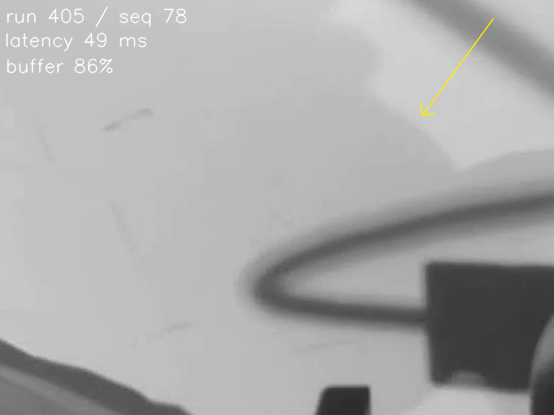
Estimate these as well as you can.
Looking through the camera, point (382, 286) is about 212 mm away.
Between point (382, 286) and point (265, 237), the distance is 26 mm.
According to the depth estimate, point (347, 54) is 196 mm from the camera.
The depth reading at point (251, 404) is 231 mm.
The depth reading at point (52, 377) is 239 mm.
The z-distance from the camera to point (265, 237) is 215 mm.
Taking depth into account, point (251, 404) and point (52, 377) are 45 mm apart.
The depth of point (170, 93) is 209 mm.
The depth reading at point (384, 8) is 192 mm.
